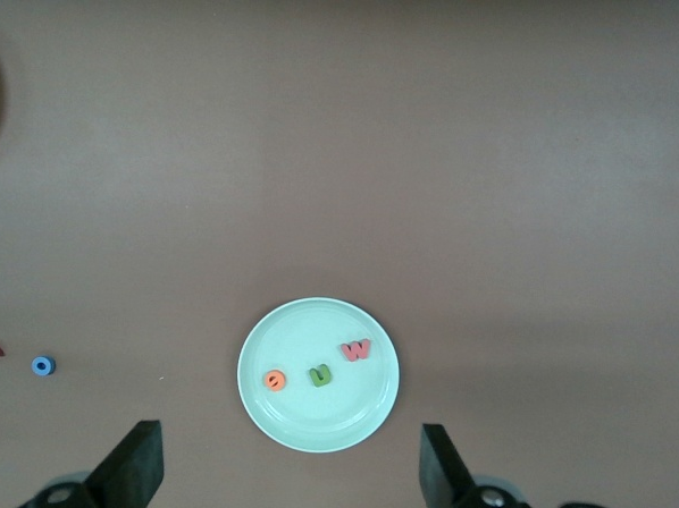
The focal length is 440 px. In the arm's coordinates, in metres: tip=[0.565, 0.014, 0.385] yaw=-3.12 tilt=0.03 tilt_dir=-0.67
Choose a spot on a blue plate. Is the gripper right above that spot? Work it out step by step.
Blue plate: at (329, 416)
Going straight down, the gripper lands at: (320, 292)
Error right in the image: about 0.009 m
Error up in the image: about -0.161 m
Image right, in the arm's axes = (cos(yaw), sin(yaw)) = (cos(-3.12), sin(-3.12)) = (-1.000, -0.022)
Image up, in the arm's axes = (-sin(yaw), cos(yaw)) = (0.022, -1.000)
Move = error right * image right + error up * image up = 0.009 * (-1.000, -0.022) + (-0.161) * (0.022, -1.000) = (-0.013, 0.161) m
Goal = tip + move = (0.565, 0.014) + (-0.013, 0.161) = (0.552, 0.175) m
Distance to move = sqrt((-0.013)^2 + 0.161^2) = 0.162 m
Lined up (within 0.02 m)? 0.162 >= 0.02, so no
